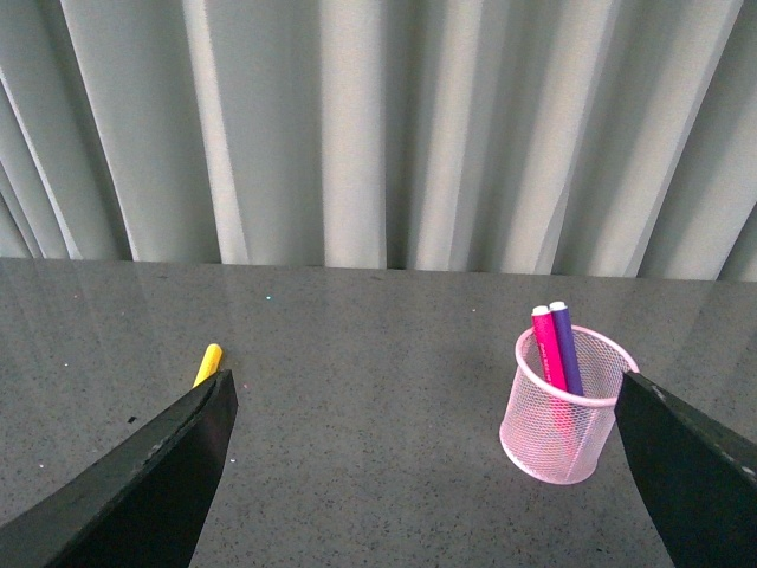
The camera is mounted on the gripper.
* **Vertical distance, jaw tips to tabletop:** 9.8 in
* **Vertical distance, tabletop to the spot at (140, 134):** 7.0 in
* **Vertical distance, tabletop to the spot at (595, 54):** 11.2 in
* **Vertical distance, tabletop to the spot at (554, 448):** 1.5 in
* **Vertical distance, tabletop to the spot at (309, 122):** 7.4 in
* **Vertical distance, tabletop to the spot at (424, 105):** 8.6 in
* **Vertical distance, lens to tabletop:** 12.5 in
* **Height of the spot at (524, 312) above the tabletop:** 0.0 in
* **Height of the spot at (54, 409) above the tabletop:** 0.0 in
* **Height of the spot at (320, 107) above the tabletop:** 8.3 in
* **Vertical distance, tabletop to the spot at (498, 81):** 9.8 in
